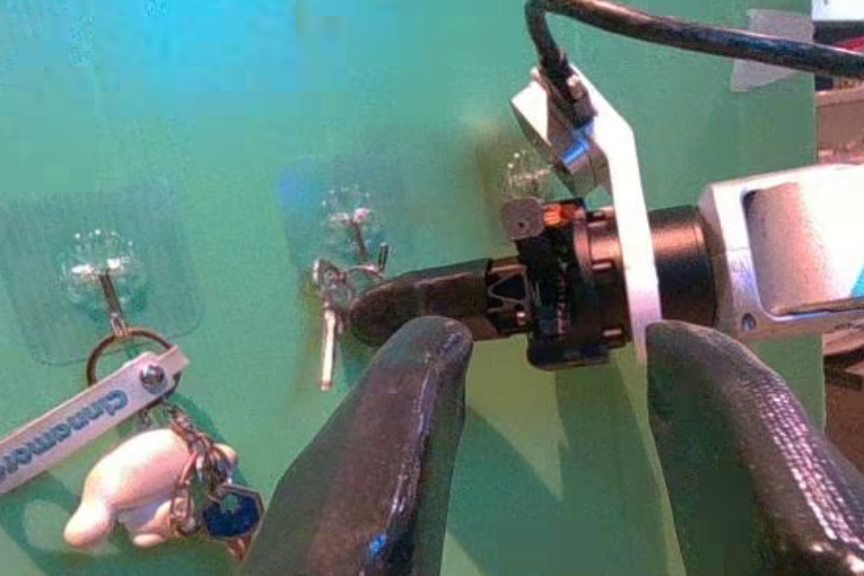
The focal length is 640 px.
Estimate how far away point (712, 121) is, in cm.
37.7
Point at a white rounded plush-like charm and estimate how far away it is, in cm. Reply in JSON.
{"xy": [131, 485], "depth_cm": 20.6}
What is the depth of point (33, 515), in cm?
21.2
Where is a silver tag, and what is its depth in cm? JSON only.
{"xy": [33, 449], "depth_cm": 20.1}
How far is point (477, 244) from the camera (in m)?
0.298
